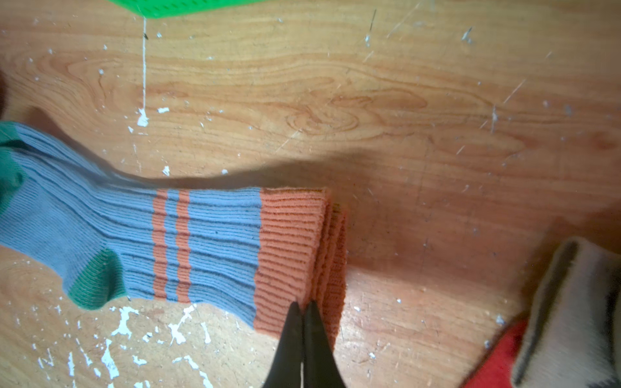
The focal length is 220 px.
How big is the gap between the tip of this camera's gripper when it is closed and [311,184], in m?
0.070

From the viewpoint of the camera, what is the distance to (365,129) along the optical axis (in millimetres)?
130

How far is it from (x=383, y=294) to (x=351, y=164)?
0.247ft

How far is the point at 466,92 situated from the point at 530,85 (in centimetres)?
2.8

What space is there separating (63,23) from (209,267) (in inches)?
9.54

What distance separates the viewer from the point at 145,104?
0.171m

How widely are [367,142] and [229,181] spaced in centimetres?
9.7

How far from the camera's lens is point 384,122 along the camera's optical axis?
12.8cm

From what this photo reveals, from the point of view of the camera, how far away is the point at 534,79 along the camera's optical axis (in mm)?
110

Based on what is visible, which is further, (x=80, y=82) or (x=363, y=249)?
(x=80, y=82)

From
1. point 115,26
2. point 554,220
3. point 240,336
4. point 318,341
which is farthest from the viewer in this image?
point 115,26

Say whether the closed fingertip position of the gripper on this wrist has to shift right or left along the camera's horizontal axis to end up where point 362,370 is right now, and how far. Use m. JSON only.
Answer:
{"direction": "right", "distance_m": 0.036}

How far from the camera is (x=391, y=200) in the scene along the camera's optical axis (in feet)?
0.420

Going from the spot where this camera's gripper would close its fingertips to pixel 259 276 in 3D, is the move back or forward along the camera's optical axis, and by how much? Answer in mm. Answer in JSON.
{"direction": "forward", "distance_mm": 26}

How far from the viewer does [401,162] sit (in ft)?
0.413

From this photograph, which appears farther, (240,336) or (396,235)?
(240,336)

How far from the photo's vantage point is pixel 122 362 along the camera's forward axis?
0.184 m

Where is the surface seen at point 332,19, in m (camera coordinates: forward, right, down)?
(0.134, 0.018, -0.098)

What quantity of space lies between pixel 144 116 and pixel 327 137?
5.76 inches

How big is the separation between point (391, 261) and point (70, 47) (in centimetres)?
30.6

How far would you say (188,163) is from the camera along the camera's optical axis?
162mm

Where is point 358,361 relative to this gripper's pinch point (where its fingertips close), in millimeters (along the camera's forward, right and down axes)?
(40, 33, 48)

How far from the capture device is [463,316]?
0.393ft

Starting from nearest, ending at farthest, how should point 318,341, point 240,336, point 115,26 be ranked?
point 318,341
point 240,336
point 115,26

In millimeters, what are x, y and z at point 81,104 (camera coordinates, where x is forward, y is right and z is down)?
(189, -194, -69)

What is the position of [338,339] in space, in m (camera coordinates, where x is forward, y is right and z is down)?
(0.138, 0.022, 0.089)

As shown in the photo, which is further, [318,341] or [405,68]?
[405,68]
